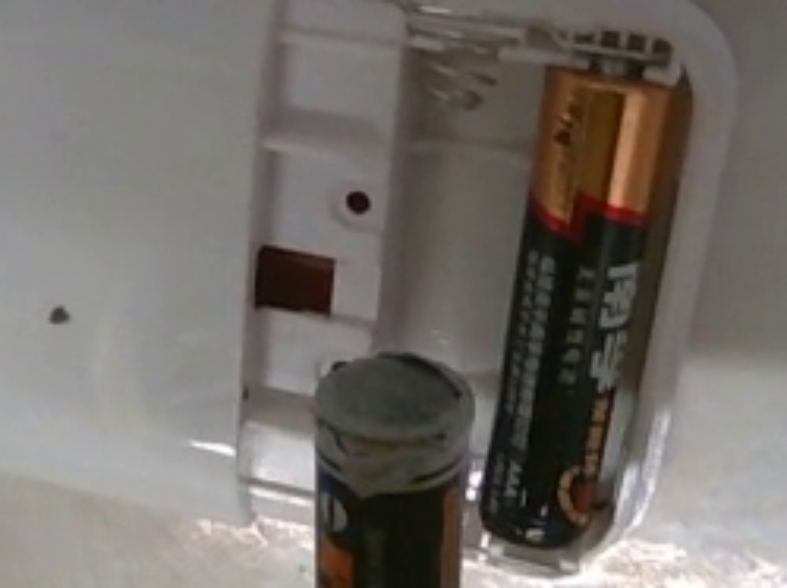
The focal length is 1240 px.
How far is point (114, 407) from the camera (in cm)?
11.1
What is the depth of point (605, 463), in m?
0.111
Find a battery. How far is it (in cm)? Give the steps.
Position in the image: (599, 152)
Edge pixels: (510, 301), (631, 320)
Size in the image = sqrt((631 - 510)**2 + (320 - 301)**2) = 122 px
Actual size ~ 1.0 cm
Distance from the camera = focal length * actual size / size in the image = 1240 * 1.0 / 122 = 10.2 cm
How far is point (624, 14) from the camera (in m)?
0.102
